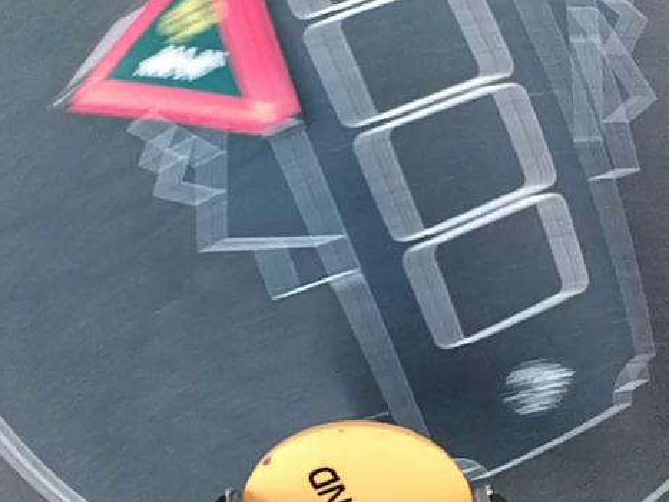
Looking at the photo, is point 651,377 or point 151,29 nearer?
point 151,29

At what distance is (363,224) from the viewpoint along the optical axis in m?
0.137

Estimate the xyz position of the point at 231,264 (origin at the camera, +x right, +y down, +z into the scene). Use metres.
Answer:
(-0.029, 0.004, 0.137)

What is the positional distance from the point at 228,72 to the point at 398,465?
107 mm

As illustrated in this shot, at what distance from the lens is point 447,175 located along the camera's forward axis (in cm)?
13.5

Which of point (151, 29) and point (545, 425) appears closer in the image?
point (151, 29)

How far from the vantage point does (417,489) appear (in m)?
0.088

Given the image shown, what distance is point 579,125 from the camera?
0.134 meters

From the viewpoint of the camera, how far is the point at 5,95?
12.9cm

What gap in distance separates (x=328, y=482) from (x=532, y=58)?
12.8cm

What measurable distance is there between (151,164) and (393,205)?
7.1 cm

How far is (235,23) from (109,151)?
0.171ft

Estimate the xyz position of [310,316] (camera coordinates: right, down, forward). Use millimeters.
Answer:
(-7, 19, 139)

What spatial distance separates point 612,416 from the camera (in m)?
0.146

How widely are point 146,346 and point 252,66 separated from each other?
8.8 cm

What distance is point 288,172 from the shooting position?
0.134m

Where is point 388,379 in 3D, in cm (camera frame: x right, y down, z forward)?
(1.6, 3.8, 14.2)

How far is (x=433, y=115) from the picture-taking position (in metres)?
0.133

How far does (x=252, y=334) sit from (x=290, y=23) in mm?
91

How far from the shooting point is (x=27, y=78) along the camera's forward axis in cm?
12.9
